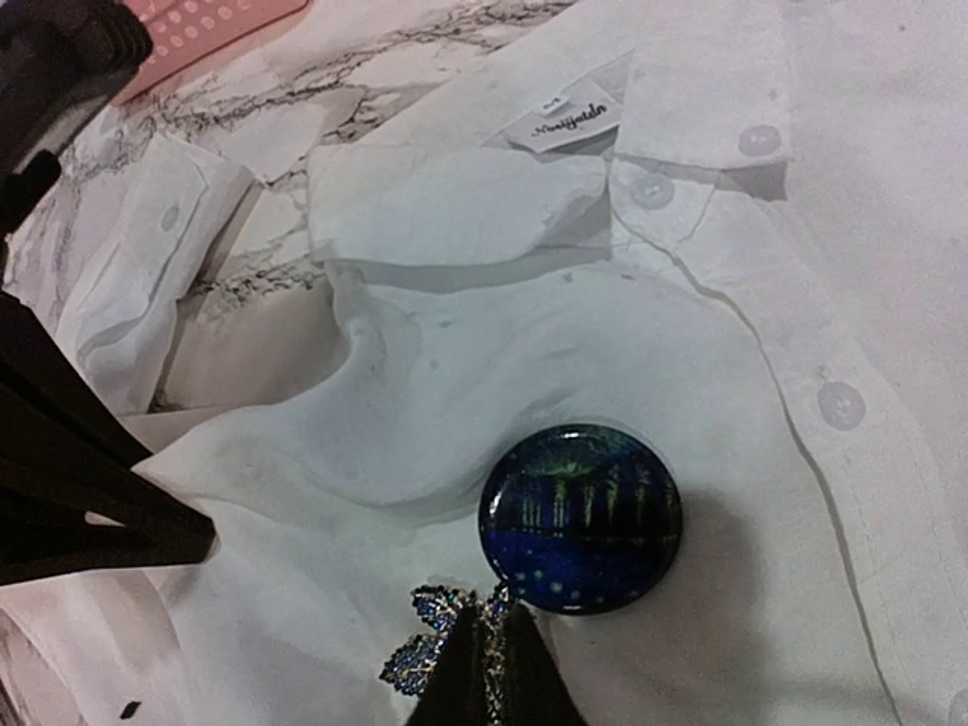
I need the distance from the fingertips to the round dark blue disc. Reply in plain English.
I estimate 2.9 cm.
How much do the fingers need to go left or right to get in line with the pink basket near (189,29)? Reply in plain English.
Should be 17.3 cm left.
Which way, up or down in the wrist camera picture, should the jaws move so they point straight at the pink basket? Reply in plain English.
Shift up, then it points at the pink basket.
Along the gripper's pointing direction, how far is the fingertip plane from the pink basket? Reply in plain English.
22.1 cm forward.
